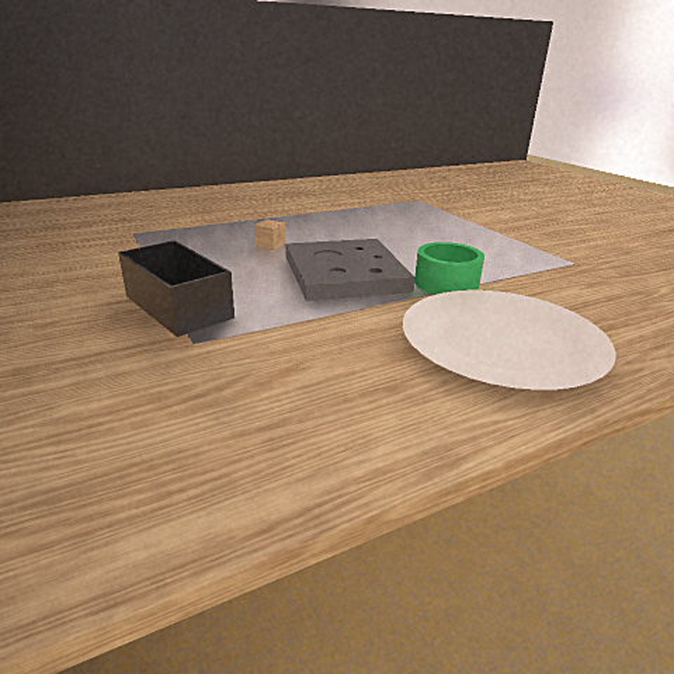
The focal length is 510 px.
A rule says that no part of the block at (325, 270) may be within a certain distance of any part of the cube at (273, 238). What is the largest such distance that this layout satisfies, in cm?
4 cm

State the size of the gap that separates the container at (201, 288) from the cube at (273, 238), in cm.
18 cm

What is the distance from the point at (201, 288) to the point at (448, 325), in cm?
30 cm

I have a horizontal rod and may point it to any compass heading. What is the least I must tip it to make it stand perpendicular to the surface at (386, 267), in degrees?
89°

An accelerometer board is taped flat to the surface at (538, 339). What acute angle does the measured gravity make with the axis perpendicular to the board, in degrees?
0°

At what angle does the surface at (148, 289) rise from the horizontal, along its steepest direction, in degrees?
90°

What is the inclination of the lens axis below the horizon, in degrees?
29°

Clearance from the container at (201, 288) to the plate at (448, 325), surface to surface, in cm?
21 cm

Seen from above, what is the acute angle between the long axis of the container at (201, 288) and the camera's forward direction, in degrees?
43°

